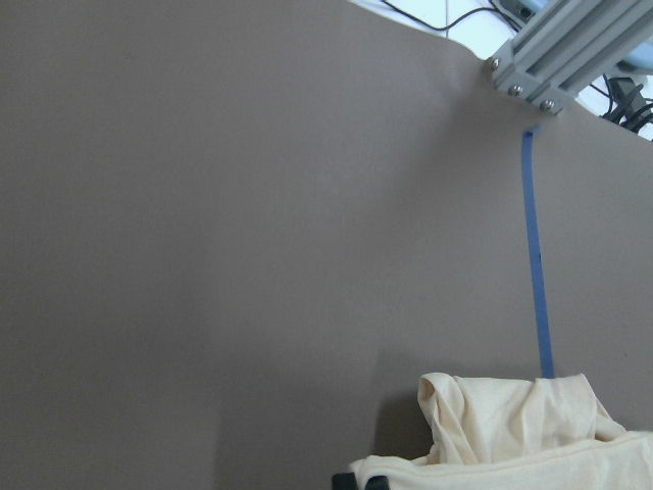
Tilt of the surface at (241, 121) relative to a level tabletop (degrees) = 0
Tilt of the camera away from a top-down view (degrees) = 33
